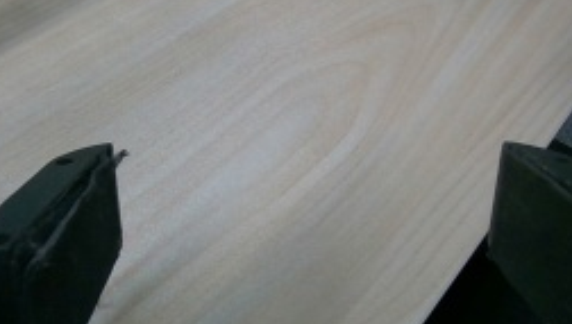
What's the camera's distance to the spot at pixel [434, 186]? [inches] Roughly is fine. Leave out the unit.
6

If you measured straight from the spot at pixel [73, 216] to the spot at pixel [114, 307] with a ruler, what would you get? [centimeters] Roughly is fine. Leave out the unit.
5

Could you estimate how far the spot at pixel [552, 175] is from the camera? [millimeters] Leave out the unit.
79

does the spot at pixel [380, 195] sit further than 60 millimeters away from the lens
Yes.

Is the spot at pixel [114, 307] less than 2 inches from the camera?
No.

